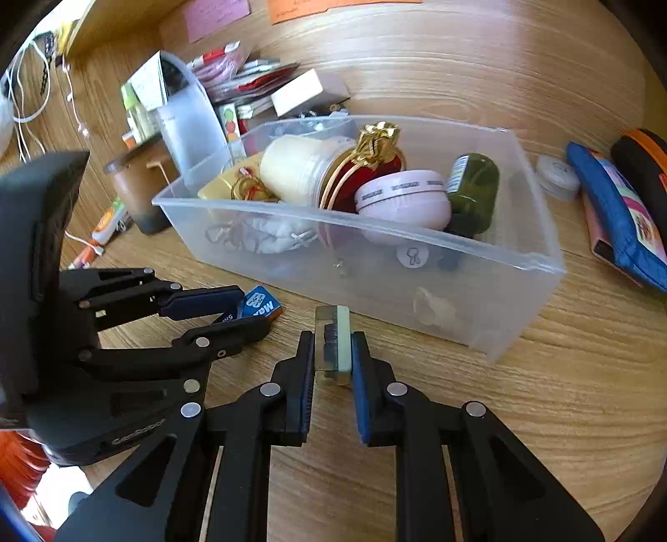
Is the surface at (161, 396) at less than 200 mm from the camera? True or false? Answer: True.
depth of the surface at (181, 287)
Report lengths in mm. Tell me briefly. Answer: About 142 mm from the camera.
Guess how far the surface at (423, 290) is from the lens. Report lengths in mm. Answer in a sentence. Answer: The depth is 107 mm.
